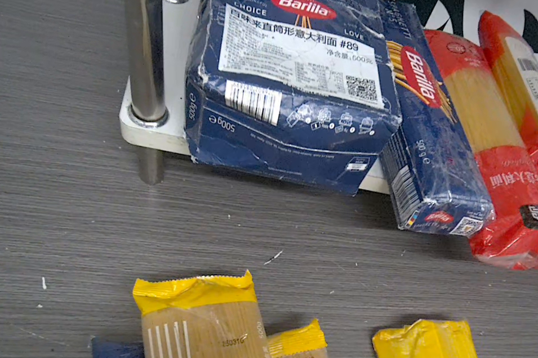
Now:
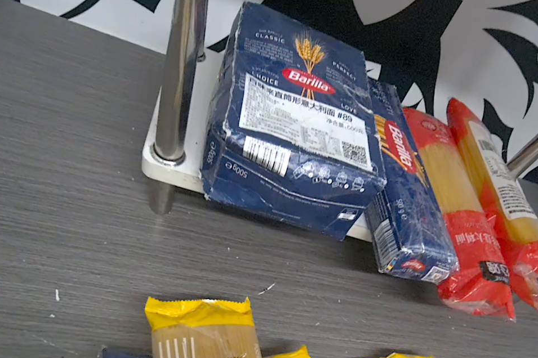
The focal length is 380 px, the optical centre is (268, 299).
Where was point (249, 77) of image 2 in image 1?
[230, 9]
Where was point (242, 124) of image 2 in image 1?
[222, 67]
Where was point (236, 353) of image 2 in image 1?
[235, 334]
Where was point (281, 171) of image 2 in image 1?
[272, 120]
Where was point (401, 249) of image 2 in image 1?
[423, 200]
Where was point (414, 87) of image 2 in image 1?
[439, 5]
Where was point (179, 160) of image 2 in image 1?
[162, 119]
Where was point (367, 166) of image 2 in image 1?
[377, 103]
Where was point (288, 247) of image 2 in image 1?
[297, 208]
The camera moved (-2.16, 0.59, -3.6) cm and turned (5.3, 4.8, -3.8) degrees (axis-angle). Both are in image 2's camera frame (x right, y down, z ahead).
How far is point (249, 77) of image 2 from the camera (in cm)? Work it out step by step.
Match in image 1: (230, 9)
Lens distortion: small, but non-square pixels can throw off triangulation
Estimated depth ≈ 31.3 cm
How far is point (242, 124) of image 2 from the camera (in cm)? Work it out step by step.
Match in image 1: (222, 67)
Lens distortion: small, but non-square pixels can throw off triangulation
Estimated depth ≈ 28.5 cm
